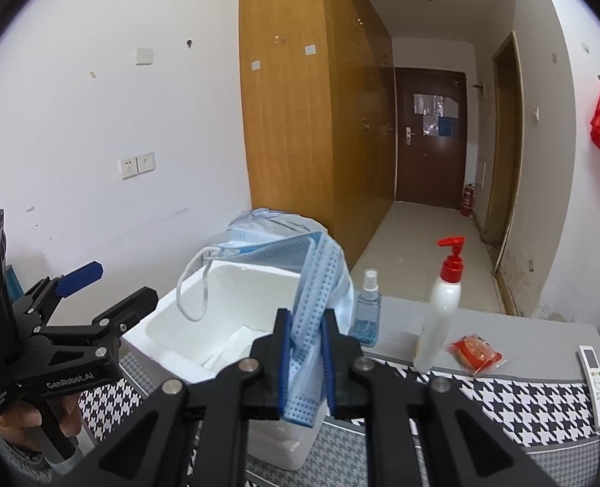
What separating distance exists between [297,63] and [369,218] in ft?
4.91

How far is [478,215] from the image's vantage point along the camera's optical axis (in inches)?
99.69

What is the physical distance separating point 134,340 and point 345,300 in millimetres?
192

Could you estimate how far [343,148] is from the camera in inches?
55.49

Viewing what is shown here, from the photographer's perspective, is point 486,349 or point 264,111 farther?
point 264,111

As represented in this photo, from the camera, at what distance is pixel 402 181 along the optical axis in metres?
3.47

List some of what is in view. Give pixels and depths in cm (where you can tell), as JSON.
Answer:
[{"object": "dark brown door", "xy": [430, 134], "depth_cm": 298.7}, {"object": "small blue spray bottle", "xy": [367, 311], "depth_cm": 34.8}, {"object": "tall wooden wardrobe", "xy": [304, 114], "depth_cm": 125.2}, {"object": "white remote", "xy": [596, 382]}, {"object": "small fire extinguisher", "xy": [468, 198], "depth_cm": 289.3}, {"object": "red snack packet", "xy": [475, 351], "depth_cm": 28.9}]

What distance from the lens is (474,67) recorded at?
219.6cm

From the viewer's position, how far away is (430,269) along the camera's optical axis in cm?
188.0

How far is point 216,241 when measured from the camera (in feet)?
4.46

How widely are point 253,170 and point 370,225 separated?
1269mm

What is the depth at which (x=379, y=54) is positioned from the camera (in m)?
2.02

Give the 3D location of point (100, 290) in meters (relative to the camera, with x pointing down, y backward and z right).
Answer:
(0.192, -0.822, -0.859)

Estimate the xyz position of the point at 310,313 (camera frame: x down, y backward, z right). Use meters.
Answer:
(0.031, -0.109, 0.005)

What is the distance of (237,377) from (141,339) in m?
0.18

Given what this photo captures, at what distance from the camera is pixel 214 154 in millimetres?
1304

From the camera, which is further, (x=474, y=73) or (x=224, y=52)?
(x=474, y=73)
